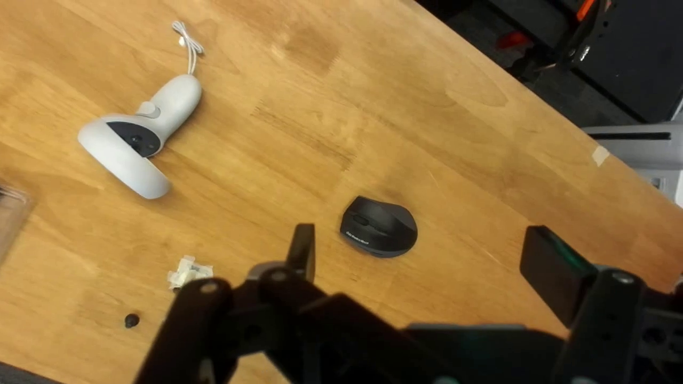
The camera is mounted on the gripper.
How far should the jaws open to grab the mouse?
6.7 centimetres.
Longest visible extent of the mouse?
10.0 centimetres.
Can you tell me whether the mouse or the white controller is closer to the camera?
The white controller.
How far do you reckon the mouse at pixel (x=379, y=227) is from the white controller at pixel (x=142, y=133)?
28.1 centimetres.
